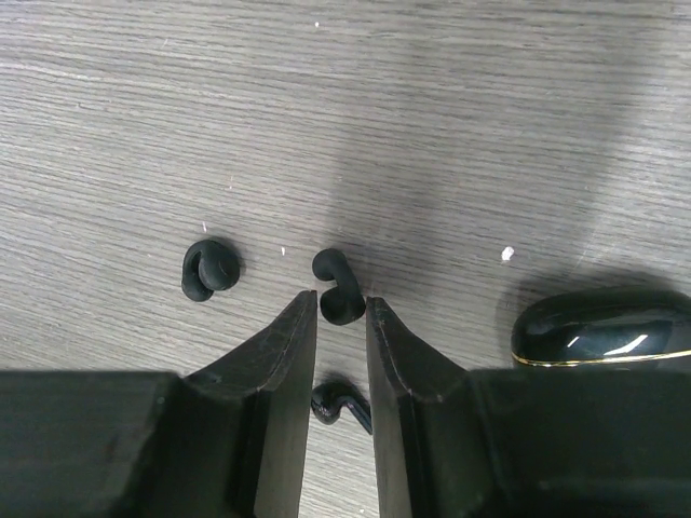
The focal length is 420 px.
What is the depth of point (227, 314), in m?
0.178
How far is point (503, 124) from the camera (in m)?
0.127
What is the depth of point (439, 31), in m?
0.124
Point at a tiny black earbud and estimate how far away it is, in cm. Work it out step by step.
Pixel: (209, 263)
Edges: (181, 281), (235, 253)
Apparent size = sqrt((235 - 181)^2 + (281 - 253)^2) = 61 px
Actual size: about 2.5 cm
Distance from the camera = focal length * actual size / apparent size = 420 * 2.5 / 61 = 17.2 cm
